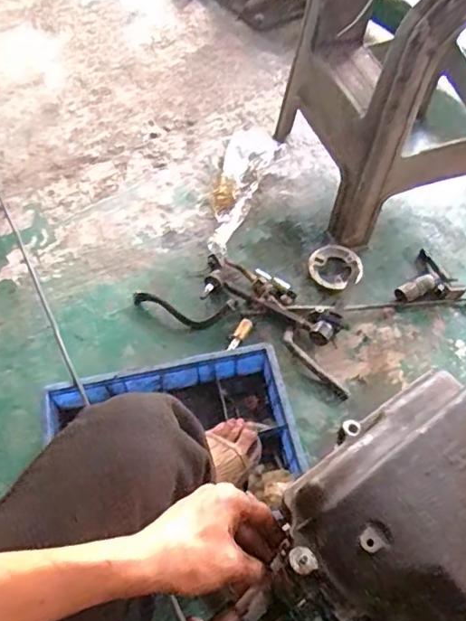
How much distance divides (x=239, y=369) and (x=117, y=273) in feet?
1.190

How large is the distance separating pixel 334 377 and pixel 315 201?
473mm

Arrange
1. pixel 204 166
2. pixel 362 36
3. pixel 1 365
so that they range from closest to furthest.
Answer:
pixel 1 365, pixel 362 36, pixel 204 166

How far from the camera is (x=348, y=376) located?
3.571ft

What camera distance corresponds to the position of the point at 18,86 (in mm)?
1430

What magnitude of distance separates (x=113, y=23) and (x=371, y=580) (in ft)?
5.614

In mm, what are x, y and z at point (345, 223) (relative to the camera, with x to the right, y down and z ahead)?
(252, -195, 1209)

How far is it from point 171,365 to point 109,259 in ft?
1.152

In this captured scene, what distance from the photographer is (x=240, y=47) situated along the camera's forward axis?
64.95 inches

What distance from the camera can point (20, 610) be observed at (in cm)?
32.6

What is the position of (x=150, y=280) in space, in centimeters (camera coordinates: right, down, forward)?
(-18.1, -6.6, 118.3)

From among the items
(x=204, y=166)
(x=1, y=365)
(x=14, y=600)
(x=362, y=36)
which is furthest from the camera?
(x=204, y=166)

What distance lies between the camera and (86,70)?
152.0 cm

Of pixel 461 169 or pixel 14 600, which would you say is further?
pixel 461 169

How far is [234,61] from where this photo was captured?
160.7 centimetres

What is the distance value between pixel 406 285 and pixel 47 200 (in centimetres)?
85.0

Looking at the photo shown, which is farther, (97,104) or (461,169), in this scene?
(97,104)

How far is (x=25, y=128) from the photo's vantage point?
4.483 feet

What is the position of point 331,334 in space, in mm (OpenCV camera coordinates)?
(205, 49, 1119)

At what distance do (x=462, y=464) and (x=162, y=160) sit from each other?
114.5cm

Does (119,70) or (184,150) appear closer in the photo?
(184,150)

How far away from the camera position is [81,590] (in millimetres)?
339

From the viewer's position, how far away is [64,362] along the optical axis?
42.33 inches
